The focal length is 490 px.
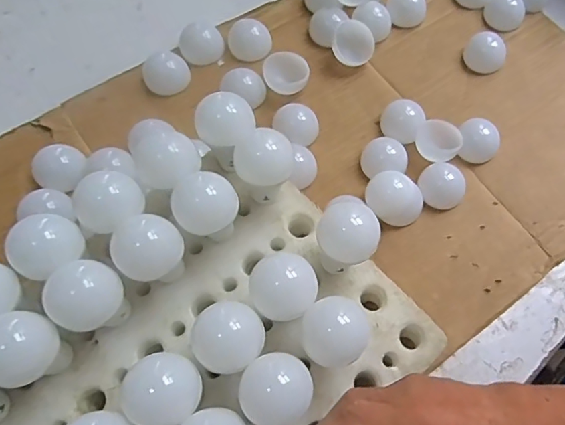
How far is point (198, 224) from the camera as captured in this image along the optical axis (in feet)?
1.73

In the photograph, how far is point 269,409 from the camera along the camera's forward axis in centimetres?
43.2

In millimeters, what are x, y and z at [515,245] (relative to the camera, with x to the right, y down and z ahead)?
(319, 44, 628)

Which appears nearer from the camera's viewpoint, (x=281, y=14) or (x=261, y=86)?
(x=261, y=86)

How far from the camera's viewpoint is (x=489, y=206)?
65.6 centimetres

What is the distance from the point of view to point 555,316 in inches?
23.11

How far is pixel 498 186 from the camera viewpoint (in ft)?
2.18

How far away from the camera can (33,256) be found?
0.52 meters

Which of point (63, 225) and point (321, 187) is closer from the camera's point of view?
point (63, 225)

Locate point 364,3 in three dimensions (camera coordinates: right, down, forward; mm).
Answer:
(136, -334, 779)

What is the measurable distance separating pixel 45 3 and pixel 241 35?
334 millimetres

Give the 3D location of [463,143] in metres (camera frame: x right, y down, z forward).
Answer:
(0.258, -0.098, 0.666)

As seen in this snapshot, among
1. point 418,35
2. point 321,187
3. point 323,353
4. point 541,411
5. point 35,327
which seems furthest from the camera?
point 418,35

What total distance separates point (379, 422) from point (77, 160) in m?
0.56

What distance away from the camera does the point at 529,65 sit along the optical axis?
2.365ft

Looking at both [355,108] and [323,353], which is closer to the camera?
[323,353]

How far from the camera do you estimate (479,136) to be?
667 millimetres

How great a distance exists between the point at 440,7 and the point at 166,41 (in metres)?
0.45

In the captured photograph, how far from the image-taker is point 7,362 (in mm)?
466

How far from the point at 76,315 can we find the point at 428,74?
0.59 m

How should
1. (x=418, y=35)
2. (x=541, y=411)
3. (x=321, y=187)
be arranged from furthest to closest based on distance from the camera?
(x=418, y=35), (x=321, y=187), (x=541, y=411)

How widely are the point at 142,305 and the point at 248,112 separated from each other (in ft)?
0.80

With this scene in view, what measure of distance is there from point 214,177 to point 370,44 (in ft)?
1.21
